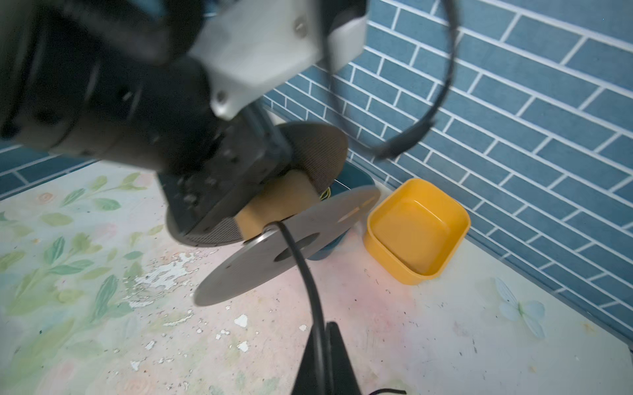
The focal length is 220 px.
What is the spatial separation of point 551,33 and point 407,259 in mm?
412

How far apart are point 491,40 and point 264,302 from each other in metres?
0.56

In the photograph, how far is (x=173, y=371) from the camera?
0.31m

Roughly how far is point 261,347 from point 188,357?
0.336ft

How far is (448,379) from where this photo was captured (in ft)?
1.19

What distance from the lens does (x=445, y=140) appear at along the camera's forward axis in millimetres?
498

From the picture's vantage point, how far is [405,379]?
353 mm

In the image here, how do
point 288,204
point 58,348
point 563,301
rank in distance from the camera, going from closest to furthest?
point 288,204
point 58,348
point 563,301

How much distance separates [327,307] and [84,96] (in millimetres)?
394

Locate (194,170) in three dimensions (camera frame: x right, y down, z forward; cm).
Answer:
(-6.5, -1.8, 11.4)

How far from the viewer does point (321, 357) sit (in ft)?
0.24

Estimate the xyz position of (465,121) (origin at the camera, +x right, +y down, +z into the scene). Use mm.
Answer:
(293, -163, 455)

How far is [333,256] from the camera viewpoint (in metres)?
0.46

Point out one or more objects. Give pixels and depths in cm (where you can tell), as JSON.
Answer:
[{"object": "spool", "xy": [246, 269], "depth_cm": 18.4}, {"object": "cable", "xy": [308, 283]}]

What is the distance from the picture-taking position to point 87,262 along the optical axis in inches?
14.73

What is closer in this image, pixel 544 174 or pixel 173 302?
pixel 173 302

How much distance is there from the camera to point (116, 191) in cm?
46.4

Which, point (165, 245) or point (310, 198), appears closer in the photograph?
point (310, 198)
